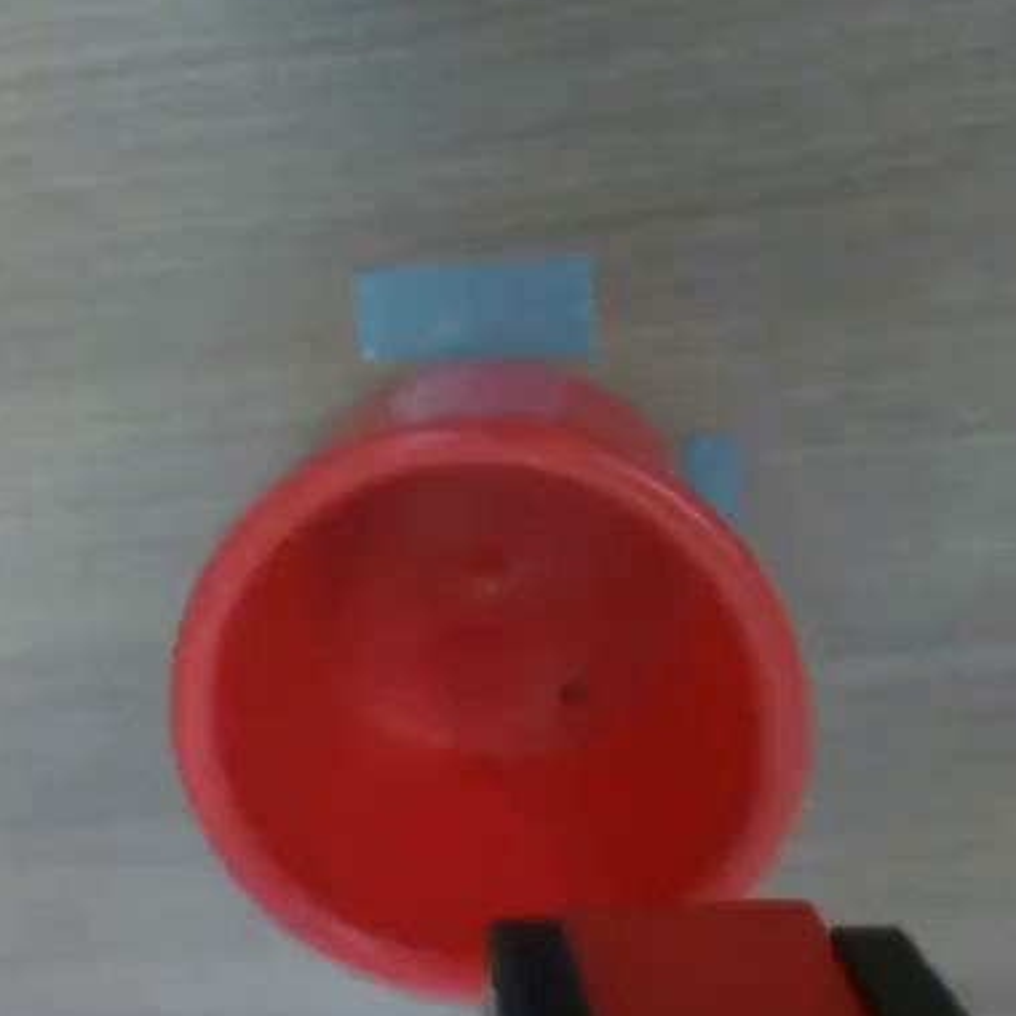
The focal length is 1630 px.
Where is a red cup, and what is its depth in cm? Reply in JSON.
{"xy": [490, 683], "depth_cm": 31.6}
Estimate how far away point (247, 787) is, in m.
0.255
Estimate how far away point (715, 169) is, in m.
0.291
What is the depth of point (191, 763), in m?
0.247
